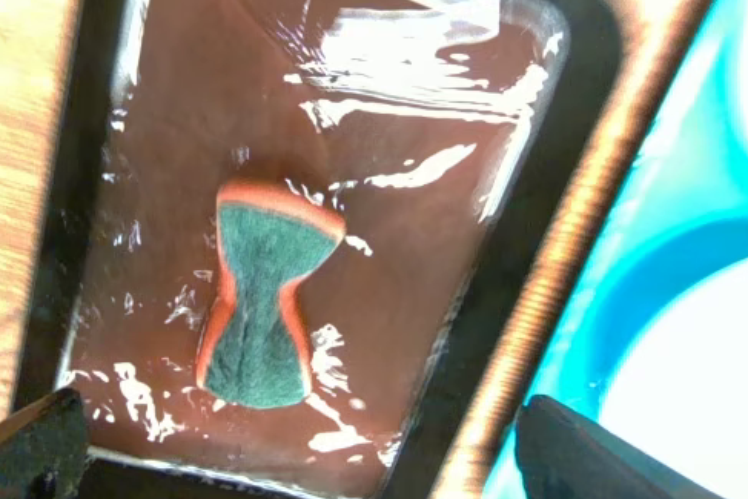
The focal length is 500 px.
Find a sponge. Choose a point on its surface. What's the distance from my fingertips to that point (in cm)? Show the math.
Where the fingertips would meet: pixel (297, 416), depth: about 9.5 cm
Sponge: pixel (278, 237), depth: about 19.4 cm
Ahead = object depth - fingertip depth = 19.4 - 9.5 = 9.9 cm
Right of the fingertips: about -0.8 cm
Down from the fingertips: about -3.5 cm
Straight-line distance = sqrt(ahead^2 + right^2 + down^2) = sqrt(9.9^2 + (-0.8)^2 + (-3.5)^2) = 10.5 cm
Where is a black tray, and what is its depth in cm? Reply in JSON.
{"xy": [122, 490], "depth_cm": 24.3}
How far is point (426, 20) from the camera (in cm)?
19.8
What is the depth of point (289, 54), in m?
0.20
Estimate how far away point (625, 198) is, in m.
0.22
